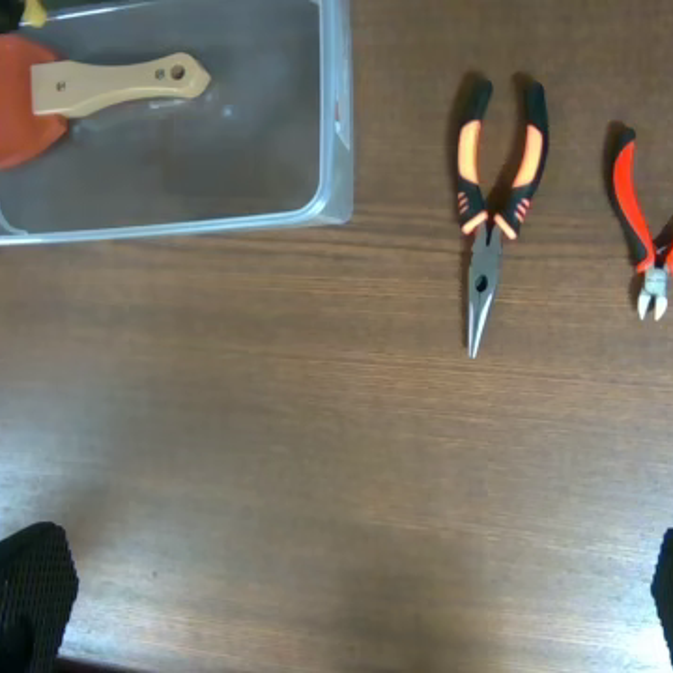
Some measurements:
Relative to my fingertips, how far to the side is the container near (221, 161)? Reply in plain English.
Measured left/right from the fingertips, the container sits 10.0 cm to the left.
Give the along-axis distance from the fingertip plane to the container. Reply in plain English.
Ignoring sideways offset, the container is ahead of the fingertips along the gripper's pointing direction by 35.8 cm.
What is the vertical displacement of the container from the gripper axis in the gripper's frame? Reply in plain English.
The up/down move of the end effector in its own frame that lines it up with the container is 0.6 cm up.
